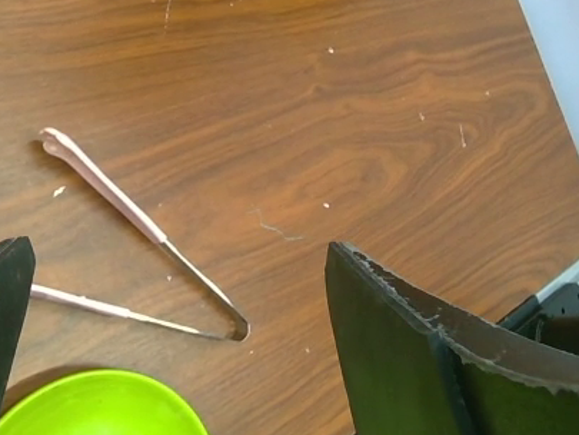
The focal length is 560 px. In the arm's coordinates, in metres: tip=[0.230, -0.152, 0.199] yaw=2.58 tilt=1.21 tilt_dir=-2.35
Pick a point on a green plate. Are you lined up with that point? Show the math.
Green plate: pixel (102, 434)
Going straight down, the gripper lands at: (20, 297)
Error right in the picture ≈ 0.051 m
Error up in the picture ≈ -0.072 m
Picture right, in the arm's axes = (cos(yaw), sin(yaw)) = (cos(2.58), sin(2.58)) = (-0.846, 0.533)
Picture up, in the arm's axes = (-sin(yaw), cos(yaw)) = (-0.533, -0.846)
Move = error right × picture right + error up × picture up = 0.051 × (-0.846, 0.533) + (-0.072) × (-0.533, -0.846) = (-0.005, 0.088) m
Goal = tip + move = (0.230, -0.152) + (-0.005, 0.088) = (0.225, -0.064) m
Length of the move = √((-0.005)² + 0.088²) = 0.088 m
Lined up (within 0.02 m)? 0.088 ≥ 0.02, so no
